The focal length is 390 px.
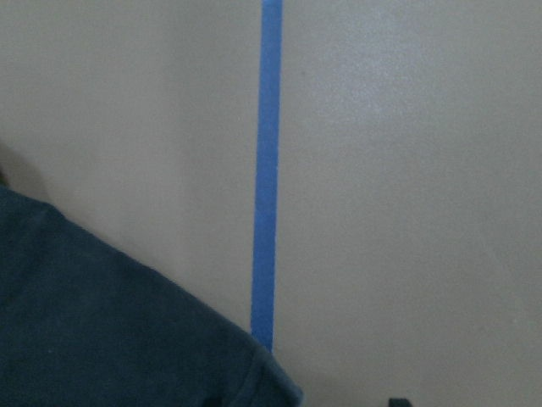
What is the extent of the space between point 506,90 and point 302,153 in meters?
0.095

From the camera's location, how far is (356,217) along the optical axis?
175 mm

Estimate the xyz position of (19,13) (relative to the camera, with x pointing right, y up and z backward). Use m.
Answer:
(-0.138, 0.103, -0.212)

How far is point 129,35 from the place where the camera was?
0.203 m

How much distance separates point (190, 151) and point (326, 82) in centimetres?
7.3

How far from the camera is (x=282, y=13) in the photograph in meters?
0.194

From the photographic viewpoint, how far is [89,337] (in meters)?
0.174

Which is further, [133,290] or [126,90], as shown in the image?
[126,90]

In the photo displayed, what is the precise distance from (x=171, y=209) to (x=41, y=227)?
0.063 m

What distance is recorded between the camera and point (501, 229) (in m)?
0.167

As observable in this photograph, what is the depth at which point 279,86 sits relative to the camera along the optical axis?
0.189 m

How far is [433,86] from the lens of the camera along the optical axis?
180 millimetres

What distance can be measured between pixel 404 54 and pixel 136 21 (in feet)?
0.447

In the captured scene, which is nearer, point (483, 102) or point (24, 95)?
point (483, 102)

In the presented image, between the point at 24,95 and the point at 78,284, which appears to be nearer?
the point at 78,284

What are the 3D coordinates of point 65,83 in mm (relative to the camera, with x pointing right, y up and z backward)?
(-107, 62, -203)

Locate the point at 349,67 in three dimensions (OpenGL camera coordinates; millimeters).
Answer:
(37, 64, -186)

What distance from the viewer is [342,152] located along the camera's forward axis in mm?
180

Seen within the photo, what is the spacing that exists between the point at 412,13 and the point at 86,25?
16.6 cm

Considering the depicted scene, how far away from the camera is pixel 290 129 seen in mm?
185

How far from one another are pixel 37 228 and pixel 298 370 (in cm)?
13.7
